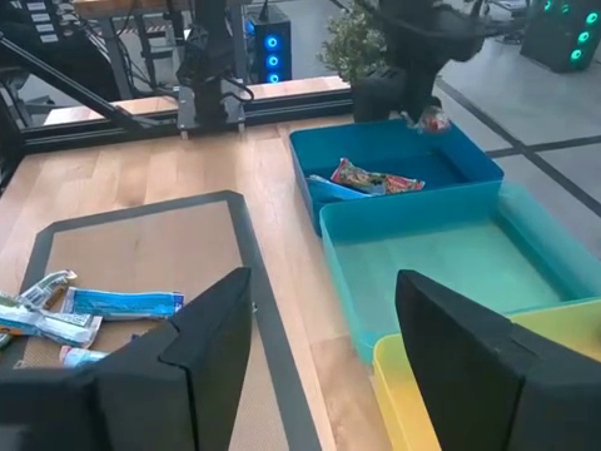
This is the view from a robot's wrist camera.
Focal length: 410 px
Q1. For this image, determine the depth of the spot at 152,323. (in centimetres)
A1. 43.7 centimetres

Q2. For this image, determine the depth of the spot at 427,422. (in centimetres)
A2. 35.9 centimetres

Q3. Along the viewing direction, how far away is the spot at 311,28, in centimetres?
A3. 384.2 centimetres

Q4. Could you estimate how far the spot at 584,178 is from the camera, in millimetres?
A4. 2014 millimetres

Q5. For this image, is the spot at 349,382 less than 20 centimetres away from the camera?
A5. no

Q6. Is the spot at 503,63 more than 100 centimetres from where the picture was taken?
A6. yes

